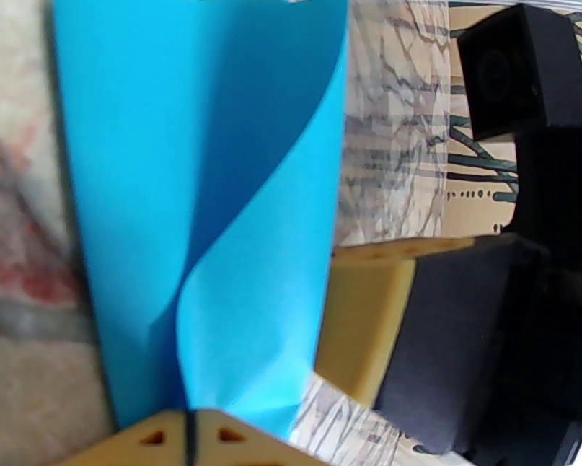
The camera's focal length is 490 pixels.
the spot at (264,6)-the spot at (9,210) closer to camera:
the spot at (9,210)
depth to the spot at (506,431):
12 centimeters
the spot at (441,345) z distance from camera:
11 centimeters
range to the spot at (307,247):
9 centimeters
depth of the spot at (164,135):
7 centimeters
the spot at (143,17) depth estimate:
7 centimeters
